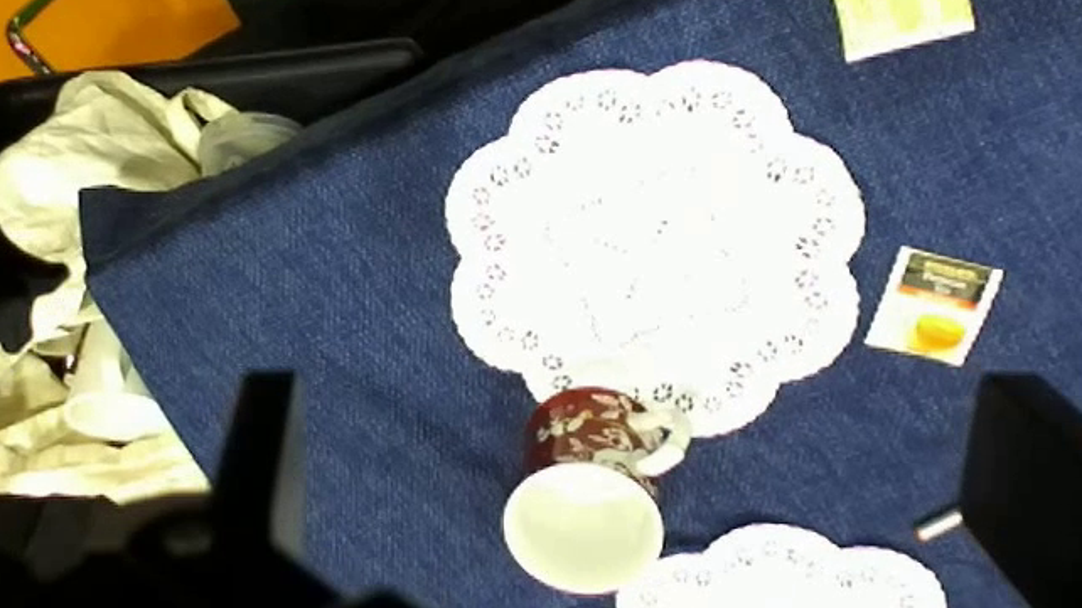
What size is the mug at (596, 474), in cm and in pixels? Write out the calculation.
Actual size: about 12.4 cm
Endpoints: (565, 589), (620, 393)
Size in pixels = sqrt((620 - 565)^2 + (589 - 393)^2) = 204 px
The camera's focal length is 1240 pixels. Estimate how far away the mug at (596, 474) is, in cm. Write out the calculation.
Depth = focal length * actual size / size in pixels = 1240 * 12.4 / 204 = 75.4 cm
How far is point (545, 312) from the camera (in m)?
0.766
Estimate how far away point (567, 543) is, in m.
0.732
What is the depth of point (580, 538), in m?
0.729
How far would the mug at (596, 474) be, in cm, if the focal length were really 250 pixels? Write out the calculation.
Depth = focal length * actual size / size in pixels = 250 * 12.4 / 204 = 15.2 cm
